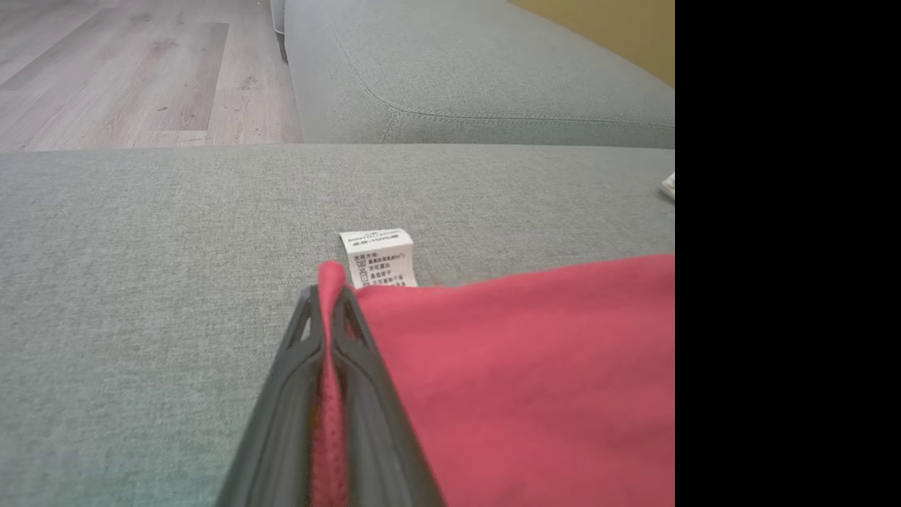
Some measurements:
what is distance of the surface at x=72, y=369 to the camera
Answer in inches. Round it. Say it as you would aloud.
four inches

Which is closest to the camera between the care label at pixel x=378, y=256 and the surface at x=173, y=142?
the care label at pixel x=378, y=256

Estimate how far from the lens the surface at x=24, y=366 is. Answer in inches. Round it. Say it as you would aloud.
four inches

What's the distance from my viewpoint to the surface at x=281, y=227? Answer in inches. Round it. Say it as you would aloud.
six inches

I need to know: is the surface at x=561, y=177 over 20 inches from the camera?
no

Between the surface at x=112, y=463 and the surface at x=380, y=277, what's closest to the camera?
the surface at x=112, y=463

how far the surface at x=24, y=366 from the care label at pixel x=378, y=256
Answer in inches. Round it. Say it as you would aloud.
five inches

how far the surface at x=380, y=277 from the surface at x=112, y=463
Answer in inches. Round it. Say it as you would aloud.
four inches

